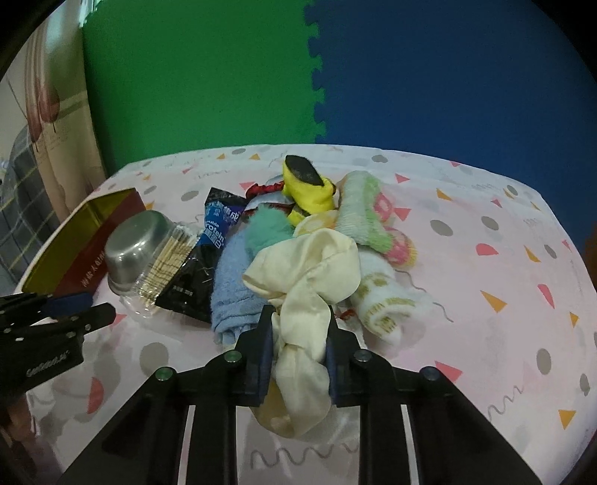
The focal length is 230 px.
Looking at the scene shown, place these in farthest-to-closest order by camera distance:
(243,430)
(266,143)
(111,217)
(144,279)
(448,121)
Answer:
(266,143) > (448,121) > (111,217) > (144,279) > (243,430)

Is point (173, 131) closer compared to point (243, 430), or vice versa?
point (243, 430)

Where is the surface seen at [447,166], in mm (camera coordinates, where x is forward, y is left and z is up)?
(355, -295, 170)

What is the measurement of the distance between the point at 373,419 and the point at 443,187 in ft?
1.214

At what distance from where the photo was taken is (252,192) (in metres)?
0.276

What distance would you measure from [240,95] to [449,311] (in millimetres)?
532

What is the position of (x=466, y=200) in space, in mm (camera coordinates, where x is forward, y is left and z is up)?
(279, -265, 83)

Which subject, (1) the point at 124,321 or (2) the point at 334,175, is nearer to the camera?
(1) the point at 124,321

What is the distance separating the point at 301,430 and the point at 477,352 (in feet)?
0.501

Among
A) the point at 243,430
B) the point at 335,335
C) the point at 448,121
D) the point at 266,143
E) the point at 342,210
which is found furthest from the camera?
the point at 266,143

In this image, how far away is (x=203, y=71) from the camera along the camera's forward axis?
0.372 metres

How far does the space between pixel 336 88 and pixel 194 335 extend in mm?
464

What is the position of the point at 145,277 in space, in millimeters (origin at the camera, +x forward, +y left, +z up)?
(191, 149, -24)

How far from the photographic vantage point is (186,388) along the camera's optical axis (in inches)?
2.45

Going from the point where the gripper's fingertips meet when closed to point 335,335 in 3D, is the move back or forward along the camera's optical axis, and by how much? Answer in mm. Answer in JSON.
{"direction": "back", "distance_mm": 36}

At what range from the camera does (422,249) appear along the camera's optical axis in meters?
0.216

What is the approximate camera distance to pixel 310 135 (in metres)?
0.447

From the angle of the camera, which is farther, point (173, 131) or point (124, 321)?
point (173, 131)

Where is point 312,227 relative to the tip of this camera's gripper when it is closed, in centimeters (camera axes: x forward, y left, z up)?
(5.0, -1.1, 5.7)

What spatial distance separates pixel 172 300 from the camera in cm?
15.9

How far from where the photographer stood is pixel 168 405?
0.052 meters

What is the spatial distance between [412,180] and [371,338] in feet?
0.902

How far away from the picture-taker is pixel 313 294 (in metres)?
0.110

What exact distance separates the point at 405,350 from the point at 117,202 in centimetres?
46.5

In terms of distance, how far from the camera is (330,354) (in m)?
0.084

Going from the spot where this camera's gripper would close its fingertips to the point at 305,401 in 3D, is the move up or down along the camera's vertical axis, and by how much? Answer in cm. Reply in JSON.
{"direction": "down", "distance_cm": 2.7}

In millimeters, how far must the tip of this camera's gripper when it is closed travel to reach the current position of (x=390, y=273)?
69
